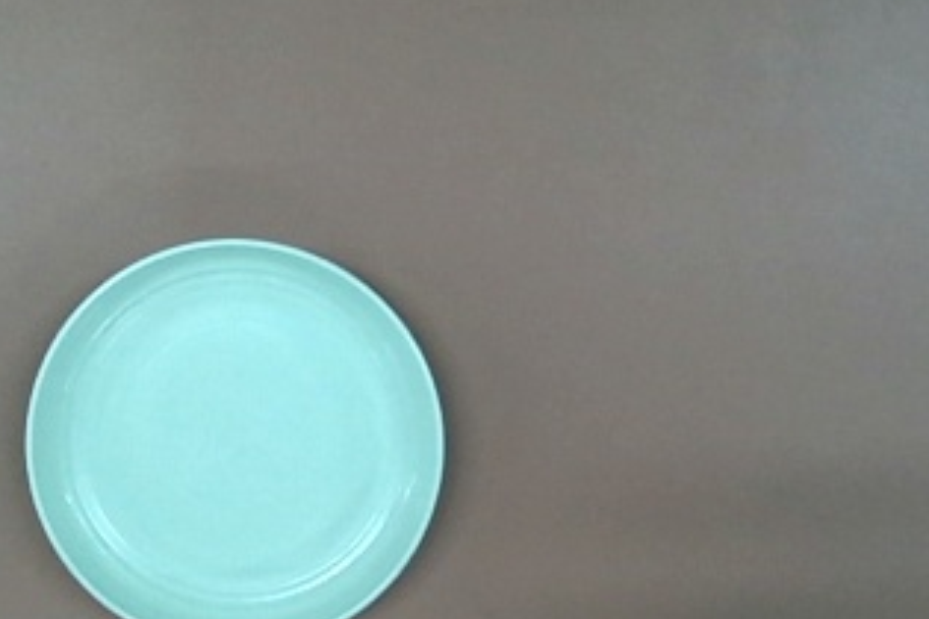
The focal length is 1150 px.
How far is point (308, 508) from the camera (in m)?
0.568
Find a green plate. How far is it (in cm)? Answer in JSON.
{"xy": [237, 440], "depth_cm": 56.4}
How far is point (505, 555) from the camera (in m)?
0.577
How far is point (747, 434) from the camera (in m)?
0.573
